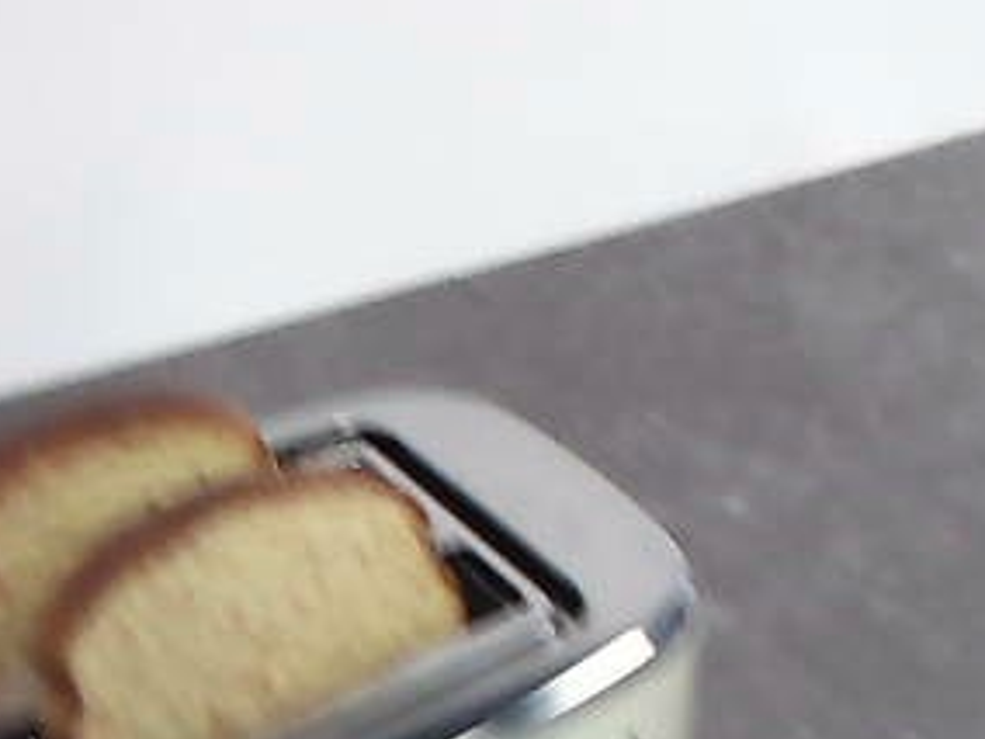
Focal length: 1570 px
**Question:** How much is the width of the bread at [265, 595] in centimeters?
**Answer:** 6.0 cm.

**Question:** For this image, determine the depth of the bread at [265, 595]. Give it in centimeters.
**Answer:** 37.6 cm.

**Question:** What's the span of the bread at [265, 595] along its longest direction in centimeters?
**Answer:** 9.8 cm.

